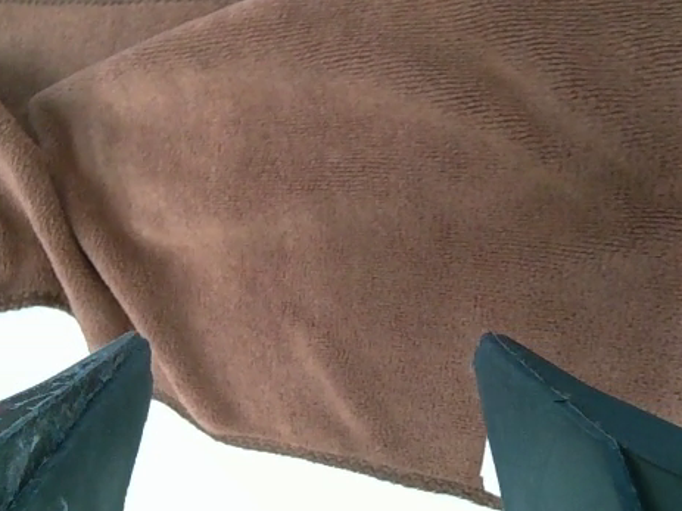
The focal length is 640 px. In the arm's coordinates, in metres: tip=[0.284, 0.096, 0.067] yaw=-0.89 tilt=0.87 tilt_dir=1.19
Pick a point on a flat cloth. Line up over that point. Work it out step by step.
Flat cloth: at (417, 180)
Going straight down, the gripper lands at: (409, 302)
Error right in the picture: about 0.003 m
Error up in the picture: about 0.037 m
Picture right, in the arm's axes = (cos(yaw), sin(yaw)) = (cos(-0.89), sin(-0.89)) = (0.629, -0.777)
Picture up, in the arm's axes = (-sin(yaw), cos(yaw)) = (0.777, 0.629)
Move = error right * picture right + error up * picture up = 0.003 * (0.629, -0.777) + 0.037 * (0.777, 0.629) = (0.031, 0.021) m
Target = tip + move = (0.284, 0.096) + (0.031, 0.021) = (0.315, 0.117) m
Length of the move = sqrt(0.031^2 + 0.021^2) = 0.037 m
Lined up already (within 0.02 m)? 0.037 >= 0.02, so no
